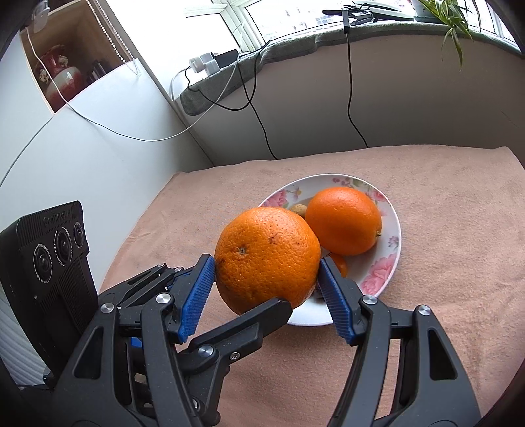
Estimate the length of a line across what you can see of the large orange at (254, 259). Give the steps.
True size ≈ 6.2 cm
Edge pixels: (215, 264), (320, 252)
Size in pixels = √((320 - 215)² + (264 - 252)²) = 106 px
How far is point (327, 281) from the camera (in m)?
0.10
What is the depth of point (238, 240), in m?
0.11
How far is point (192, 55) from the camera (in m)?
0.56
